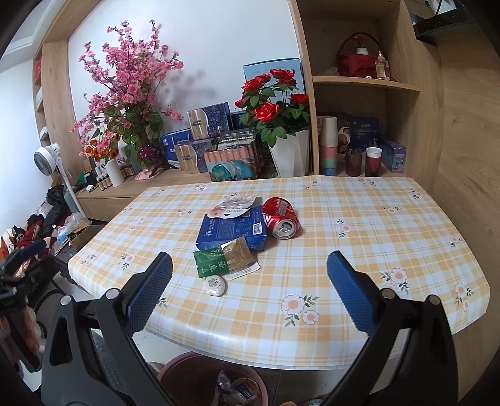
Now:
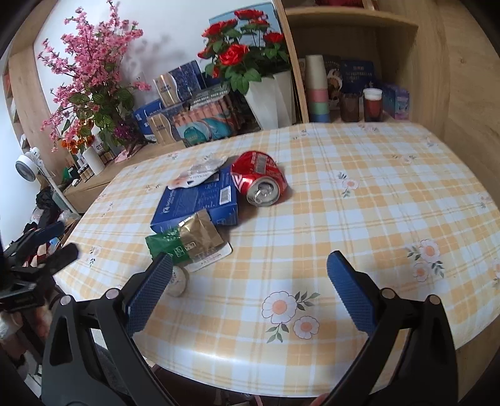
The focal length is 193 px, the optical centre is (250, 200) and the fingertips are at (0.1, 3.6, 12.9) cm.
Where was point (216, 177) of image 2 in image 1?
[248, 213]
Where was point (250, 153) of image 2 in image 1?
[275, 199]
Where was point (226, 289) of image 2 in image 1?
[255, 292]
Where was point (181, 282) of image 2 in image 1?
[221, 287]
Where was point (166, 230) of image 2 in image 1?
[210, 248]
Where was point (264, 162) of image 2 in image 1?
[285, 207]
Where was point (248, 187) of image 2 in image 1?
[275, 225]
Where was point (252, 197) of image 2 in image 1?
[276, 232]
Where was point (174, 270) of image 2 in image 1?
[216, 278]
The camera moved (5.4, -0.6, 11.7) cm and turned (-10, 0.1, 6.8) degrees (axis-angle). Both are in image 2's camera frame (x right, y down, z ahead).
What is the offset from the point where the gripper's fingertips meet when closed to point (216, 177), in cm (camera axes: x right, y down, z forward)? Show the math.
In image 1: (248, 213)
Lens distortion: small
Without the rotation = (248, 213) rotated by (10, -0.1, -6.8) degrees = (247, 179)
Parallax in x = 247 - 216 = 31 px
Pixels from centre = 247 - 250 = -3 px
Depth = (focal length * move right - pixels from centre * move ahead) / parallax = (193 * 5.4 - (-3) * 11.7) / 31 = (1042.2 - (-35.1)) / 31 = 1077.3 / 31 = 34.8 cm
Right of the camera ≈ -6.3 cm
Down from the camera ≈ -4.2 cm
Offset = (right, down, depth) - fingertips = (-6.3, -4.2, 34.8) - (0.1, 3.6, 12.9) = (-6.4, -7.8, 21.9) cm
If I closed now, would that point be between the fingertips? no
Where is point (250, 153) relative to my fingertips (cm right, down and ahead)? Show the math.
In image 1: (275, 199)
Lens distortion: small
Without the rotation = (275, 199) rotated by (10, -0.1, -6.8) degrees = (273, 162)
Parallax in x = 273 - 250 = 23 px
Pixels from centre = 273 - 250 = 23 px
Depth = (focal length * move right - pixels from centre * move ahead) / parallax = (193 * 5.4 - 23 * 11.7) / 23 = (1042.2 - 269.1) / 23 = 773.1 / 23 = 33.6 cm
Right of the camera = (x - centre x) * depth / focal length = (250 - 250) * 33.6 / 193 = 0.0 cm
Down from the camera = (y - centre y) * depth / focal length = (153 - 200) * 33.6 / 193 = -8.2 cm
Offset = (right, down, depth) - fingertips = (0.0, -8.2, 33.6) - (0.1, 3.6, 12.9) = (-0.1, -11.8, 20.7) cm
If I closed now, would that point be between the fingertips? no
